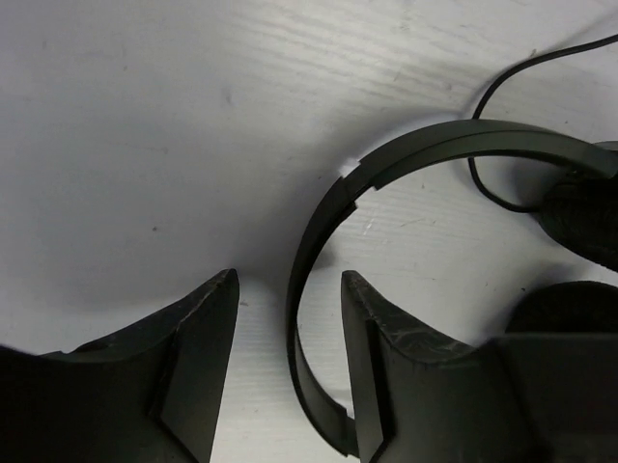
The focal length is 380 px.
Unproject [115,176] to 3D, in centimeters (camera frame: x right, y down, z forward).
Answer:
(-6.1, -1.9, 12.3)

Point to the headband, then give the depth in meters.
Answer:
[295,282], 0.143 meters

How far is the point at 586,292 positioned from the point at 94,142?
0.213 m

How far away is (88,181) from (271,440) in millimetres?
159

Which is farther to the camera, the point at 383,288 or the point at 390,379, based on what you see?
the point at 383,288

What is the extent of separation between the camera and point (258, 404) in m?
0.187

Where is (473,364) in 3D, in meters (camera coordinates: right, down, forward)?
(0.019, 0.014, 0.041)

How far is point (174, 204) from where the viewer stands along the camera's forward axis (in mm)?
132

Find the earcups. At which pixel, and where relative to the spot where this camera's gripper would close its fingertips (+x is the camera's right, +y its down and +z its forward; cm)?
[584,217], offset (11.5, -2.4, -0.4)

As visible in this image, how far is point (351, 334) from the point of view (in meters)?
0.117

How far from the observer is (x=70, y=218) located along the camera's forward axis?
0.126 m

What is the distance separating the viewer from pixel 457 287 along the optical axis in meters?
0.183

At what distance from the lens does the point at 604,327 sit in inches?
6.55

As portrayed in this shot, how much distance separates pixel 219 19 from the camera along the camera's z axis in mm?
111

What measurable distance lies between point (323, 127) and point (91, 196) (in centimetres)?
8.2

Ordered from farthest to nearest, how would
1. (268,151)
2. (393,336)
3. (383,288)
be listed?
(383,288), (268,151), (393,336)

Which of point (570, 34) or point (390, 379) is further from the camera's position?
point (570, 34)

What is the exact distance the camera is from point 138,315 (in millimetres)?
149

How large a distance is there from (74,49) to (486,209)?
16.2 cm
